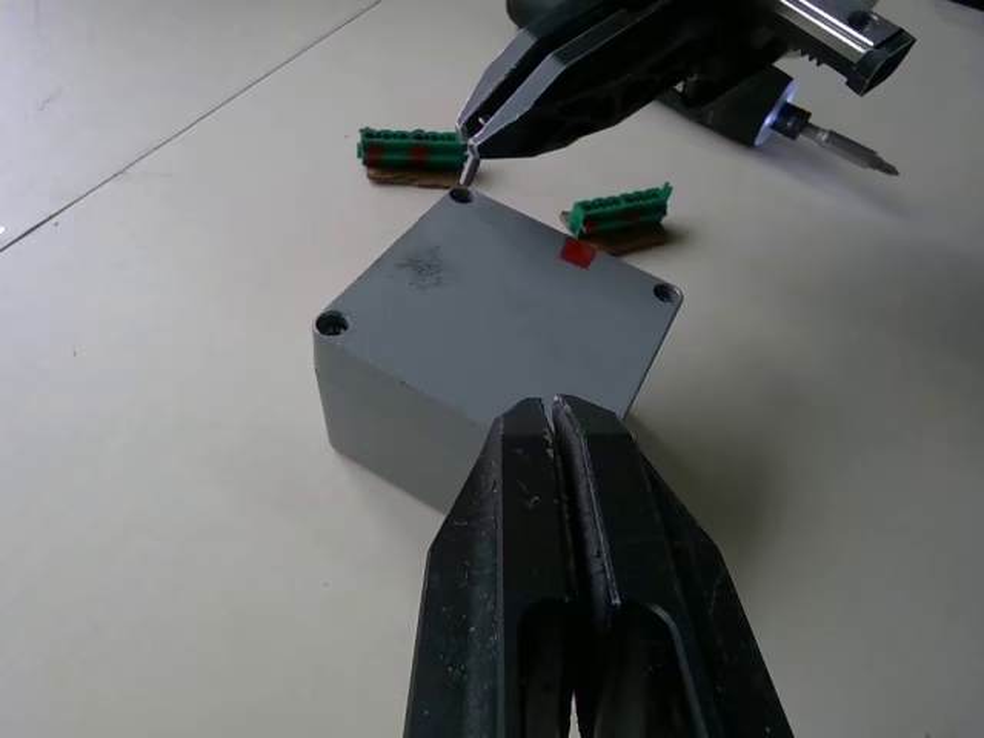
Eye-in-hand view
Measure the width of the lid from the image. 76 millimetres.
Estimate, in the real 3D scene, the distance from the electric screwdriver to the lid. 258 millimetres.
What's the z-distance of the electric screwdriver from the camera? 319 millimetres.
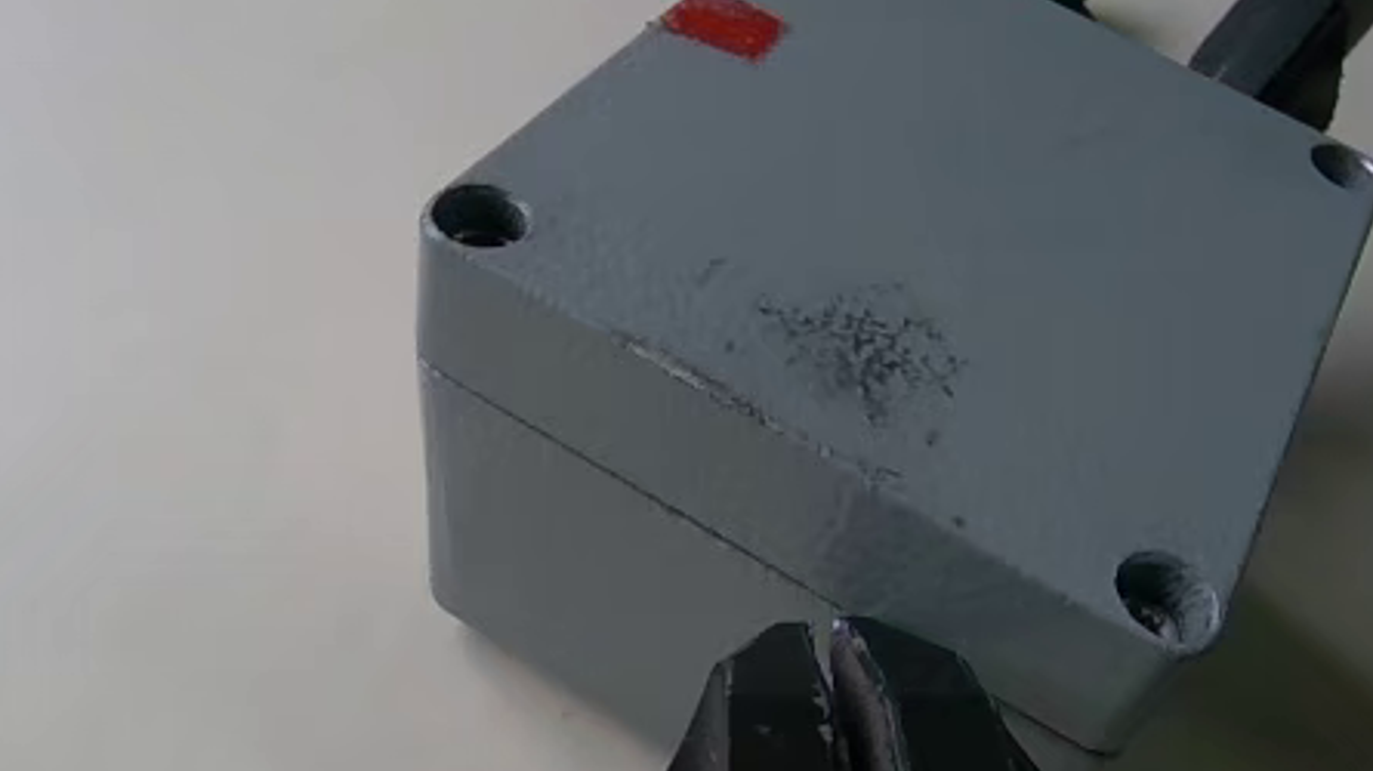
What's the z-distance of the lid from the camera? 110 millimetres.
